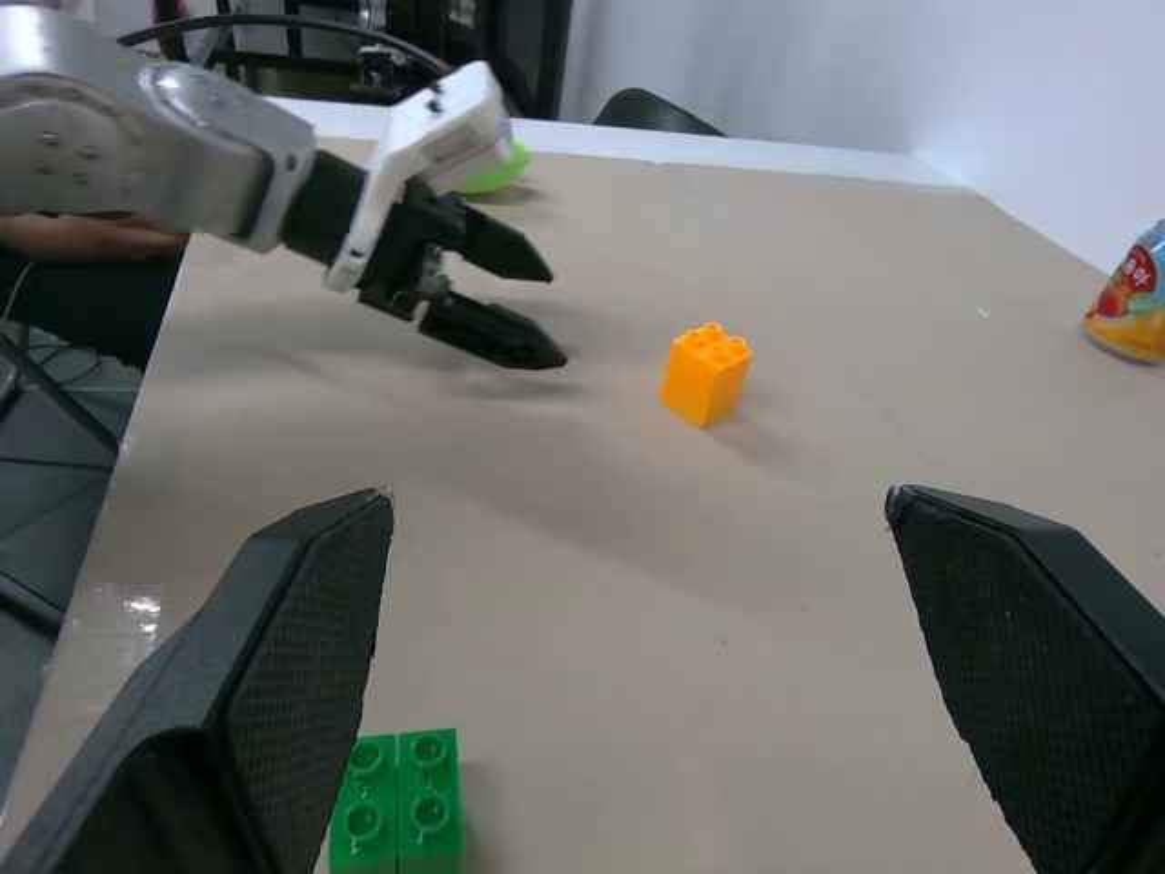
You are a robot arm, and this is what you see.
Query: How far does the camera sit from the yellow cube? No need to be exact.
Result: Roughly 35 centimeters.
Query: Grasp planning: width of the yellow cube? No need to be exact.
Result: Roughly 4 centimeters.
